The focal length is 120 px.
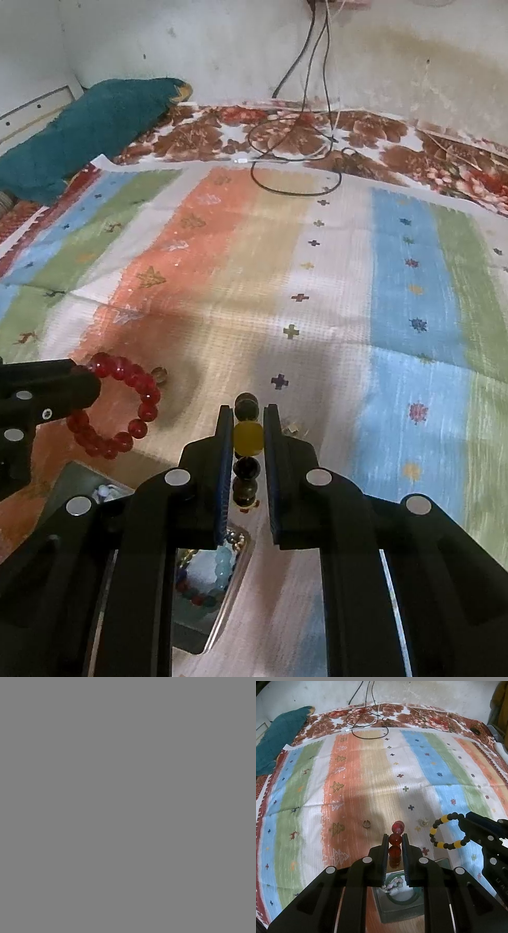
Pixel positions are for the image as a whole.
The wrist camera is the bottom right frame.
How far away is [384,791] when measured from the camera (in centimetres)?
31.5

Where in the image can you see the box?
(398, 912)

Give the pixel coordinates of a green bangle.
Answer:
(404, 899)

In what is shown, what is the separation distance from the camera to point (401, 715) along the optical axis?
58.7cm

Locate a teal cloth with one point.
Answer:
(276, 743)

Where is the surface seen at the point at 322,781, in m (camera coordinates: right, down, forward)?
(-0.186, -0.080, 0.333)

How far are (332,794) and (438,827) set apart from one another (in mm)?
289

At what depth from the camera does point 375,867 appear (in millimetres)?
72

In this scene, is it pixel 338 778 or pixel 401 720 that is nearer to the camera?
pixel 338 778

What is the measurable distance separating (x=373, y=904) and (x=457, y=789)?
0.385 metres

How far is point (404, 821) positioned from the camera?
0.276 m

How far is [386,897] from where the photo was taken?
185 millimetres

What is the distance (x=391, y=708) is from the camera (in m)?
0.602

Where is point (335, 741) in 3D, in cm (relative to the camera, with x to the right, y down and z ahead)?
(-21.7, -28.7, 44.7)

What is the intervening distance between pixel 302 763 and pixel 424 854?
0.526 m

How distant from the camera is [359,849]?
0.239 meters

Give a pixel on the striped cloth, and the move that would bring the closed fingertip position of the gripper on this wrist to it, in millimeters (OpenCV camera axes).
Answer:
(441, 768), offset (196, -177, 244)

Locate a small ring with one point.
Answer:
(367, 824)

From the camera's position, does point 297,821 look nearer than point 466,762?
Yes

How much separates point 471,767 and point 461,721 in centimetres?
63.2

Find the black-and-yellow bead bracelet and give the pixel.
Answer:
(448, 834)

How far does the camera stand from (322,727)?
53.1 cm

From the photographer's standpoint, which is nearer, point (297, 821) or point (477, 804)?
point (297, 821)
